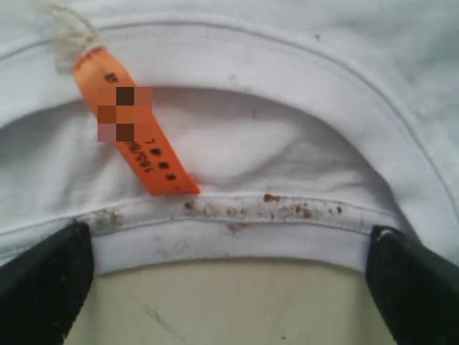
the orange tag located at (133, 126) left-right offset from the fingertips (mm; count right as positive)	-28
required vertical fingertip shift to the collar located at (237, 230), wrist frame (mm; count down as positive)	-6
